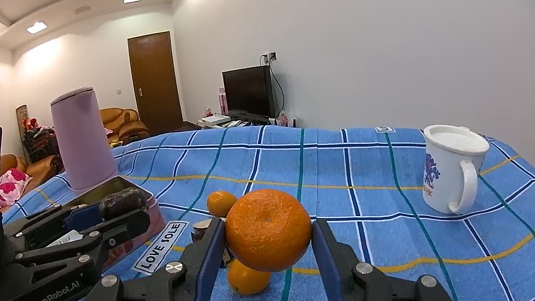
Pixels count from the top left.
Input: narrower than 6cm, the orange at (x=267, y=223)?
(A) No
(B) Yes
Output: B
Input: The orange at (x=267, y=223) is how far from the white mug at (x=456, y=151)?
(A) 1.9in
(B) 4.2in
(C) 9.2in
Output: C
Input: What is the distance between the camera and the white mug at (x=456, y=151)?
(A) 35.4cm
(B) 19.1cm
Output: B
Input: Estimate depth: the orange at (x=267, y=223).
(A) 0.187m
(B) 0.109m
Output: B
